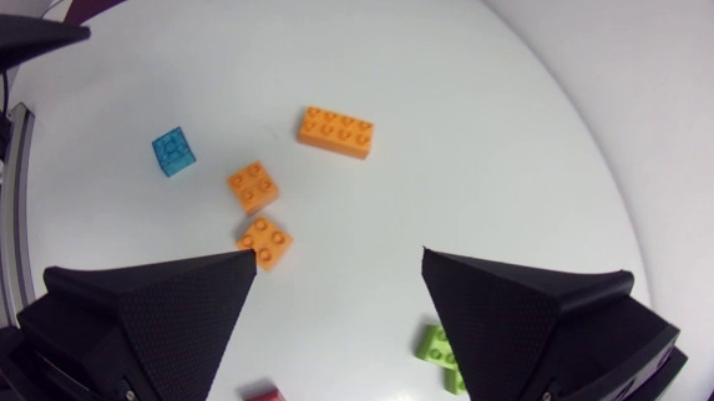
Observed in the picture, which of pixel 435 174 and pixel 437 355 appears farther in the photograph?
pixel 435 174

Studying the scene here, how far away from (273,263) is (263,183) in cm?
6.2

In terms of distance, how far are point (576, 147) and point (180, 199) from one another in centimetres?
56.5

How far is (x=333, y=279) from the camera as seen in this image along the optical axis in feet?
0.721

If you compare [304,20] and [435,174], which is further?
[304,20]

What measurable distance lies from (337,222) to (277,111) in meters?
0.123

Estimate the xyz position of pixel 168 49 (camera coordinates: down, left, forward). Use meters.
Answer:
(-0.183, 0.230, 0.254)

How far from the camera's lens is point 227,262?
0.289ft

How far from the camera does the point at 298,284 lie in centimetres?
21.2

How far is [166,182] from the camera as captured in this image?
20.9 cm

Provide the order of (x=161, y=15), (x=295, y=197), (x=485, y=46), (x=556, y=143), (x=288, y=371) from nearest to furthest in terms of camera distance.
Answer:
(x=288, y=371), (x=295, y=197), (x=161, y=15), (x=556, y=143), (x=485, y=46)

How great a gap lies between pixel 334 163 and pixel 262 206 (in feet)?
0.250

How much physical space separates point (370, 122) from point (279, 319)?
20.2cm

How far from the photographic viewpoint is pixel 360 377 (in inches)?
7.76

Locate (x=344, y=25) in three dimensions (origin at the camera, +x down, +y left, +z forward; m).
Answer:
(-0.234, 0.014, 0.329)

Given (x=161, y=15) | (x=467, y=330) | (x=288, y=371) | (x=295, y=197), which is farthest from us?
(x=161, y=15)

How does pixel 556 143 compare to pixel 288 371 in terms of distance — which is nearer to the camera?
pixel 288 371

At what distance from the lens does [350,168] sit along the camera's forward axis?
257mm

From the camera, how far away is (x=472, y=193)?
11.09 inches

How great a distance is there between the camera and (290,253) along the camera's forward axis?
0.219 meters

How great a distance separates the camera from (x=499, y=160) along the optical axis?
30.9cm

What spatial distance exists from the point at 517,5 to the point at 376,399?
28.08 inches

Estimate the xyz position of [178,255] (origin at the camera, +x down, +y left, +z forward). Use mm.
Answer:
(47, 143, 194)
